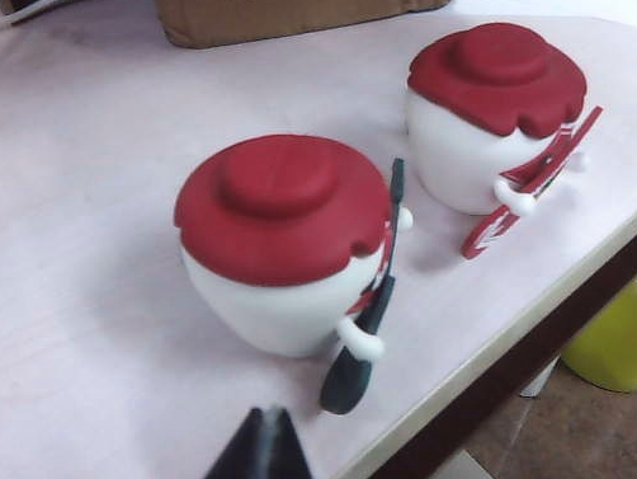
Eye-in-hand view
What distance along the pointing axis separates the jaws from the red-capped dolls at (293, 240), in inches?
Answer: approx. 3 in
